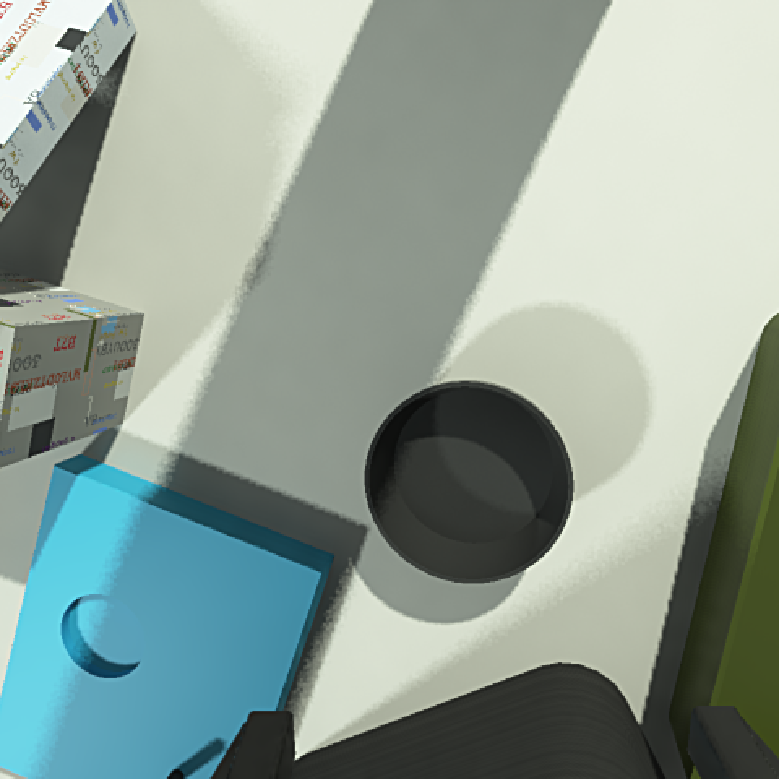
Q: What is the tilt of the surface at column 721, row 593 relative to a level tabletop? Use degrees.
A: 90
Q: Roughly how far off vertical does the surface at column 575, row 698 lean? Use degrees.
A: 0
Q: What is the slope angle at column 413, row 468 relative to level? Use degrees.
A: 0
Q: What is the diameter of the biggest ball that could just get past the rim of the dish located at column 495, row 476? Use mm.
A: 71
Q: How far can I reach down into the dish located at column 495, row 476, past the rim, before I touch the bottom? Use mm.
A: 22
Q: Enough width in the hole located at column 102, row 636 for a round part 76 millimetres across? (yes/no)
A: No
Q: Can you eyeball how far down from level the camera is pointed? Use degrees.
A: 75
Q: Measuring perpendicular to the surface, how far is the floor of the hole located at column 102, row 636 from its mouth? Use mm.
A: 5
